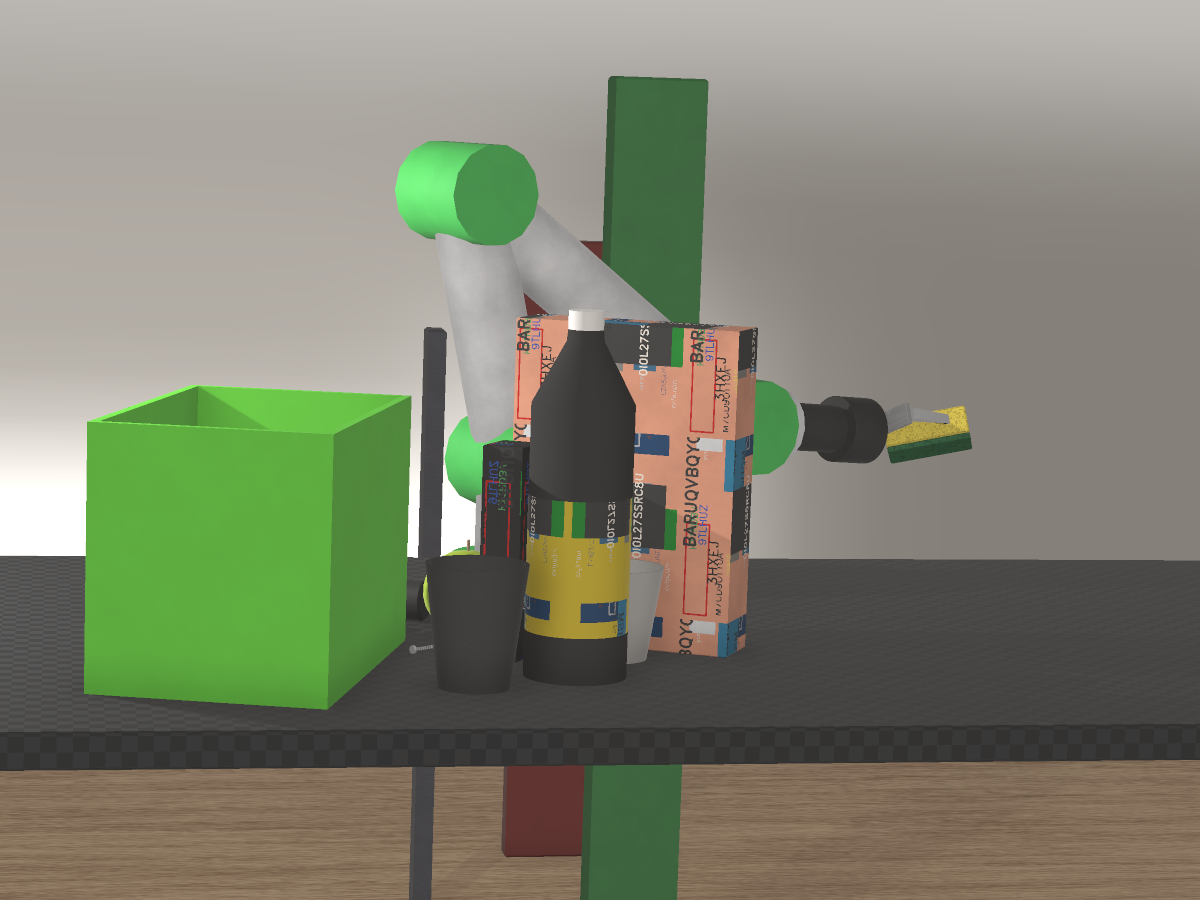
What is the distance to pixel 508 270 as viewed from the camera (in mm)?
2800

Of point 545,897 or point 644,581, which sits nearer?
point 644,581

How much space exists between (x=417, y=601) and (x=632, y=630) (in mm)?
251

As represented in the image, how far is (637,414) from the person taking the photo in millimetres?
2580

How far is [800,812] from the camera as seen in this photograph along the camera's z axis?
18.762 feet

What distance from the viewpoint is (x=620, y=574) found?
2442 millimetres

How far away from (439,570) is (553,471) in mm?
130

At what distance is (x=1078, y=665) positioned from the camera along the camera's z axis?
2.599m

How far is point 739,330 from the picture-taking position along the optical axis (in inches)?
100.52

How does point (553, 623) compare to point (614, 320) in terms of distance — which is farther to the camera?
point (614, 320)

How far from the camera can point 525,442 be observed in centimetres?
254.1

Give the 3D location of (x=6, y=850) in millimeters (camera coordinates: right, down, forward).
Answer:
(-1067, 720, 5245)

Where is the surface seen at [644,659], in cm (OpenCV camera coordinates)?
(3.9, 18.3, 255.2)

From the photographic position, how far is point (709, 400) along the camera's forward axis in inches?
100.65

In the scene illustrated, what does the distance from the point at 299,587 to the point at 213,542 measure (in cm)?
7.7

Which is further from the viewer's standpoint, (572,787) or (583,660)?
(572,787)

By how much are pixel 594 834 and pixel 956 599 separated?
167.5cm
